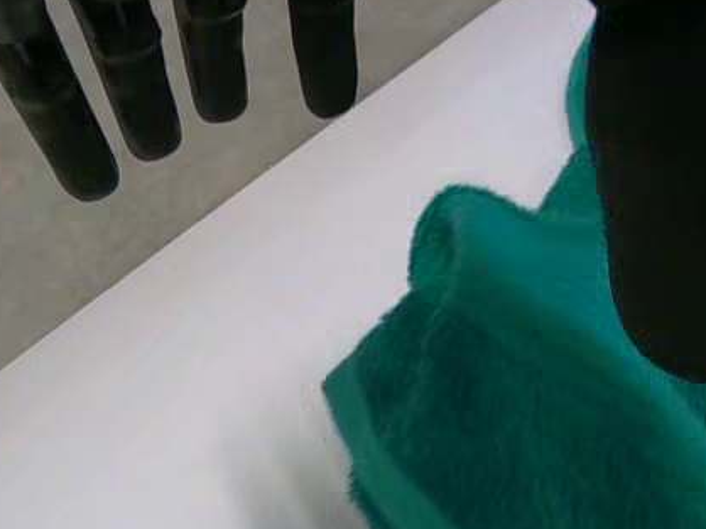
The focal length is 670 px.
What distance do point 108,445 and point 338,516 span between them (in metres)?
0.20

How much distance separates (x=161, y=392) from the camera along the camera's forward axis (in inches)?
16.50

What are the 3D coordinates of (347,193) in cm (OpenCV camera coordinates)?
(-0.5, -5.5, 53.0)

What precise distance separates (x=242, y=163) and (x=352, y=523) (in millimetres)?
504

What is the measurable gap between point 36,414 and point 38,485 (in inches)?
4.36

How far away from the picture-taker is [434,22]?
744mm

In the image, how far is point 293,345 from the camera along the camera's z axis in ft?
1.25

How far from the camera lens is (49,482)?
15.87 inches

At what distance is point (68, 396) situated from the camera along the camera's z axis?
49.9cm

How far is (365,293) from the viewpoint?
0.39 metres

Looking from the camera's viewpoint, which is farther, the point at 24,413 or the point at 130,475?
the point at 24,413

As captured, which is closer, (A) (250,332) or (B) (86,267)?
(A) (250,332)

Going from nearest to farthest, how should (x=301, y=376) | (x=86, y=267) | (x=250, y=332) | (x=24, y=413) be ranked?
1. (x=301, y=376)
2. (x=250, y=332)
3. (x=24, y=413)
4. (x=86, y=267)

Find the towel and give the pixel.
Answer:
(548,474)

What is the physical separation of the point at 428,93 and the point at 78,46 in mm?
323

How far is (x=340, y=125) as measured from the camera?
2.289ft

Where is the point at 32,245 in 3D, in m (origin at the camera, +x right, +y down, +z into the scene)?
(-0.313, -0.018, 0.637)

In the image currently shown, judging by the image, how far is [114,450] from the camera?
1.281 ft
